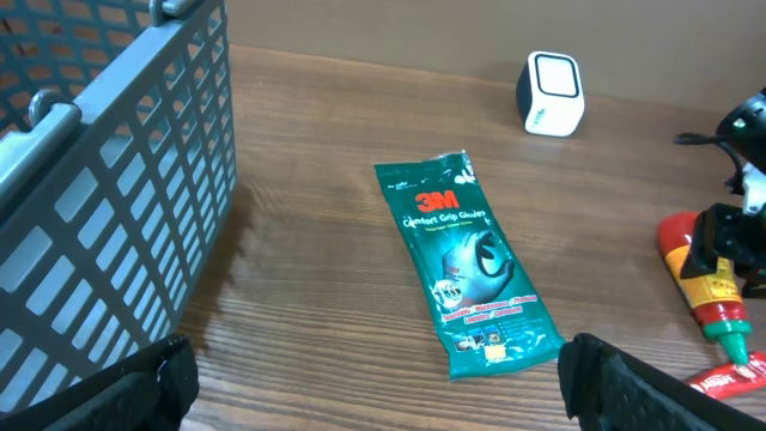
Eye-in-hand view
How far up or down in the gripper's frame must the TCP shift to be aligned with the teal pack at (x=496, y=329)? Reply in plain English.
It's 204 mm down in the gripper's frame.
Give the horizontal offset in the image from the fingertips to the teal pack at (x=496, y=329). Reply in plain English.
Probably 113 mm right.
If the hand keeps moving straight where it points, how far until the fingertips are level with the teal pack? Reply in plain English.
232 mm.
